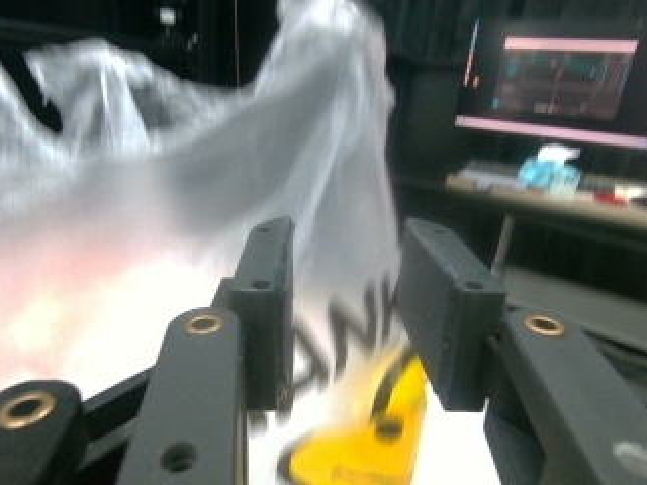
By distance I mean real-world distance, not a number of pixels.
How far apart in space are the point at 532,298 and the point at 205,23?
4.864ft

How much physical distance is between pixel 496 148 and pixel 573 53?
1.460 feet

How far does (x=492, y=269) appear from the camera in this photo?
1.676m

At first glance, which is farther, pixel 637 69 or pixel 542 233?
pixel 542 233

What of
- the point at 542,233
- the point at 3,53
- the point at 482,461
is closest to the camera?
the point at 482,461

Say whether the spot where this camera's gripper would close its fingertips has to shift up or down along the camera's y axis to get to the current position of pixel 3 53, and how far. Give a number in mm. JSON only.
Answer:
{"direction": "up", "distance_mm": 451}

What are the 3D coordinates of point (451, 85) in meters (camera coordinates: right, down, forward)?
(0.532, -0.652, 1.835)

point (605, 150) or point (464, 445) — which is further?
point (605, 150)

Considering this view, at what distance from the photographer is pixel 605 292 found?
1.509 meters

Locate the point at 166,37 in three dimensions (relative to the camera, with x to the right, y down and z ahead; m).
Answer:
(-0.489, -0.640, 1.352)

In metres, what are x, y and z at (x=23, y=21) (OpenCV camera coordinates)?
(-0.732, -0.540, 1.044)

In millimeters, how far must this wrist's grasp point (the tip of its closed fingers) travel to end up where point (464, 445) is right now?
327

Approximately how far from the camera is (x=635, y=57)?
1286 millimetres

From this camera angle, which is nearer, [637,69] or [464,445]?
[464,445]

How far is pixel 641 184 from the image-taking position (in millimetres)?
1407

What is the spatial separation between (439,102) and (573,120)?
1.984 feet

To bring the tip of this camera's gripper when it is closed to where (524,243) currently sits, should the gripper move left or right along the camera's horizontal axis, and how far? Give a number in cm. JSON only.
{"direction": "right", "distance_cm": 73.4}

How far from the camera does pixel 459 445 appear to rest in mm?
371

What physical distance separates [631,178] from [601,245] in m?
0.237

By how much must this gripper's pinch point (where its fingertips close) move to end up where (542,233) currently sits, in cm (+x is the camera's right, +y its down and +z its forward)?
(78.2, -3.9, 148.4)

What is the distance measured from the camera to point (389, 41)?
2.005 m

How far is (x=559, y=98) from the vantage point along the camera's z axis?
1.409m

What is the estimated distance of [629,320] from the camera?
1.480 metres

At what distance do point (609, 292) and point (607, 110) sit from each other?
0.606 metres

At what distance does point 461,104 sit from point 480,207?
63.7cm

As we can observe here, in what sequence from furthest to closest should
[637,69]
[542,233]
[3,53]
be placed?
[542,233], [637,69], [3,53]

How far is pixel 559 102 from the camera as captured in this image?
4.632 feet
